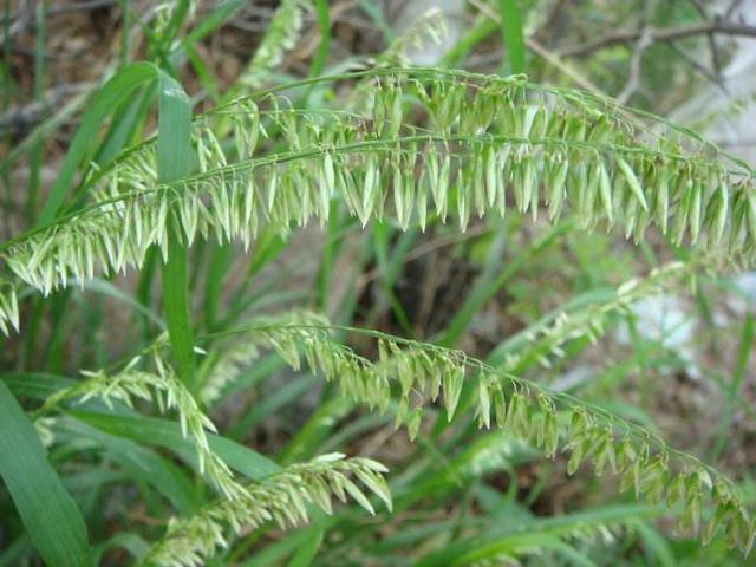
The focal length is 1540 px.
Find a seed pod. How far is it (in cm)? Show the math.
Location: (558, 189)
Opposite edges: (552, 220), (564, 157)
Apparent span = √((564 − 552)² + (220 − 157)²) = 64 px
Real span ≈ 1.2 cm
Depth = focal length × real span ÷ apparent span = 1540 × 1.2 ÷ 64 = 28.9 cm
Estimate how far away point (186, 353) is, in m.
0.344
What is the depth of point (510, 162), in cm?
28.8
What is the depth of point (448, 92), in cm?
29.4
